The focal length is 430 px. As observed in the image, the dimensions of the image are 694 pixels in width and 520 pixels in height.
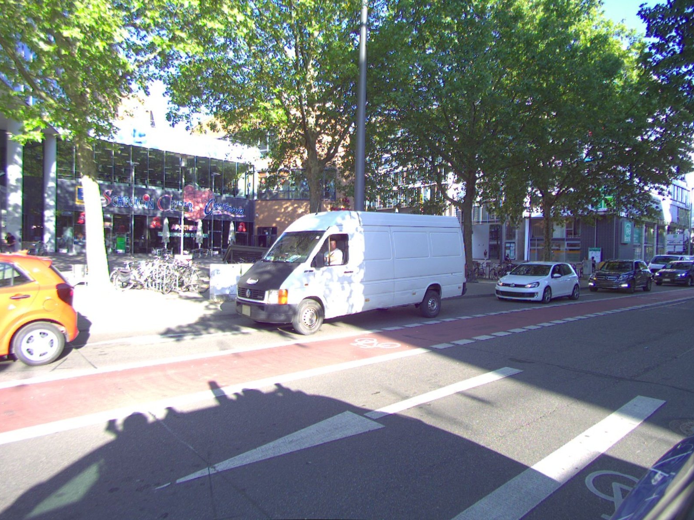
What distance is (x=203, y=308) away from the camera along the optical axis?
33.9 ft

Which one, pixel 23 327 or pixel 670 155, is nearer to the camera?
pixel 23 327

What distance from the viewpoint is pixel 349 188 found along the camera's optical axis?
59.6 feet

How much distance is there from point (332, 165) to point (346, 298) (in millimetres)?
10174

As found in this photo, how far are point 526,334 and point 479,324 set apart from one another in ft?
3.94

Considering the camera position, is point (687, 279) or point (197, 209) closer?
point (687, 279)

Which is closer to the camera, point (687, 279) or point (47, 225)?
point (687, 279)

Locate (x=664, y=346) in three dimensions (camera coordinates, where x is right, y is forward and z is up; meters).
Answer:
(5.36, 7.71, -1.42)

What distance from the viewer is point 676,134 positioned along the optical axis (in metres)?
28.9

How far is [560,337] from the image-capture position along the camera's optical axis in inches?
336

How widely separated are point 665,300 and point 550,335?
10982 mm

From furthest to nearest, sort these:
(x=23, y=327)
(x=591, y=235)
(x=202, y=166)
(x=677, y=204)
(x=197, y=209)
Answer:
1. (x=677, y=204)
2. (x=591, y=235)
3. (x=202, y=166)
4. (x=197, y=209)
5. (x=23, y=327)

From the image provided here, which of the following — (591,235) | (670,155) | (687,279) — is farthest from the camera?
(591,235)

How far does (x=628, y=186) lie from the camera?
35027mm

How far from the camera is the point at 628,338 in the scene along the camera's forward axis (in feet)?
27.7

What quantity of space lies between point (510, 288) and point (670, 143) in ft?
60.0

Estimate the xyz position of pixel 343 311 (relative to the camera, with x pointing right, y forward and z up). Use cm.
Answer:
(-8, 902, -104)

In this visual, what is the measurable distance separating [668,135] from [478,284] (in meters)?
17.2

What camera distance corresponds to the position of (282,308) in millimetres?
7981

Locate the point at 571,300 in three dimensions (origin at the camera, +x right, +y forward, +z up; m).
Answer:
(7.91, 15.89, -1.39)

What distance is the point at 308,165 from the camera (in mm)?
18653

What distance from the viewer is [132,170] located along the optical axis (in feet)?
120

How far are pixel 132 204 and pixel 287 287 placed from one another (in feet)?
112
